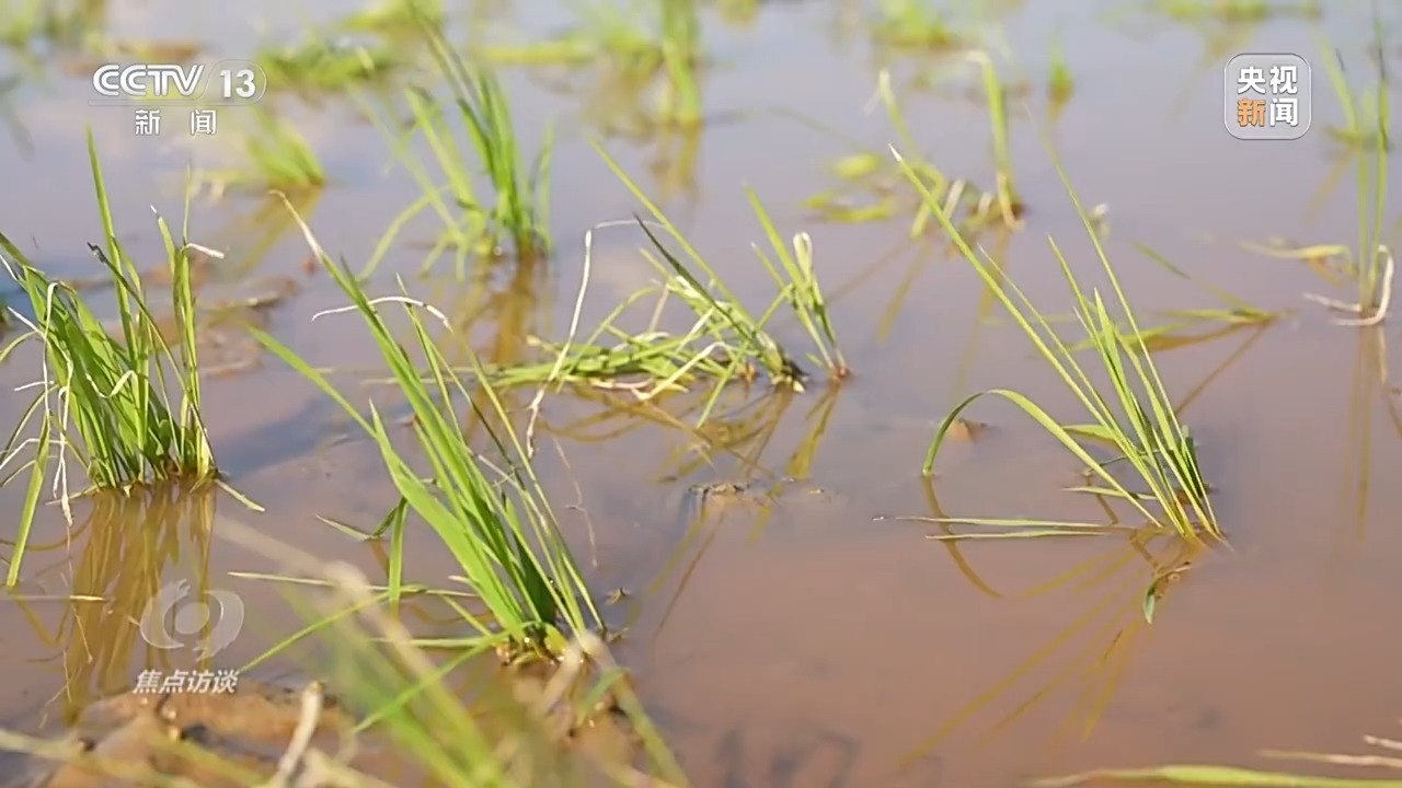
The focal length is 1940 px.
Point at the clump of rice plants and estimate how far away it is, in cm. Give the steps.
Position in the image: (467, 484)
Endpoints: (290, 206), (560, 652)
Span in pixels = sqrt((560 - 290)^2 + (652 - 206)^2) = 521 px
True span: about 20.0 cm
Distance = focal length * true span / span in pixels = 1940 * 20.0 / 521 = 74.5 cm
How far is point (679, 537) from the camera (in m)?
0.857
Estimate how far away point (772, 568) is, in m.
0.826
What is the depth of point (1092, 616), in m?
0.778
